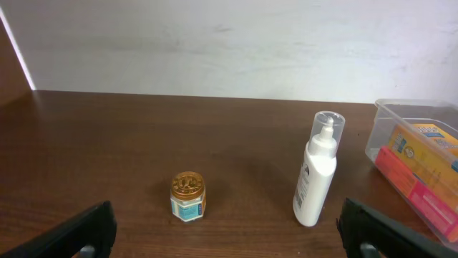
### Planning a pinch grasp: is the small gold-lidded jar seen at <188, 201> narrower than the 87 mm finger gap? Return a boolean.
true

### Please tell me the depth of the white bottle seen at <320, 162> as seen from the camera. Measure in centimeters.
Its depth is about 23.8 cm.

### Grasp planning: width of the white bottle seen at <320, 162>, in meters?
Maybe 0.033 m.

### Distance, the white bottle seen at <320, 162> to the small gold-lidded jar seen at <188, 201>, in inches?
Approximately 6.0 in.

